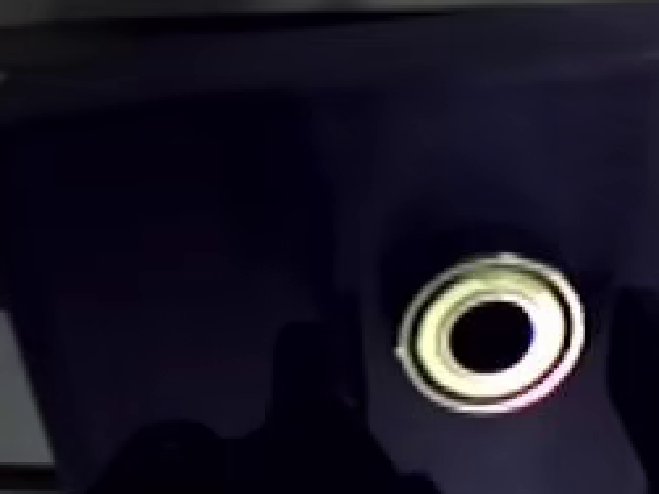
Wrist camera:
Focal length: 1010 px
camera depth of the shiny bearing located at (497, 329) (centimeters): 18.0
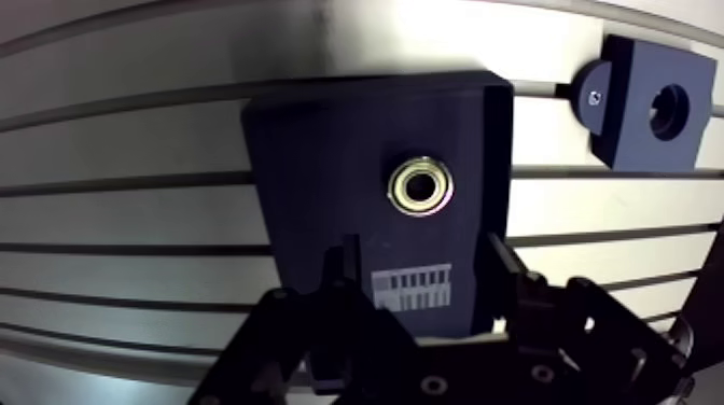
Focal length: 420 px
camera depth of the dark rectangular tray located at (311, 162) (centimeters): 21.6
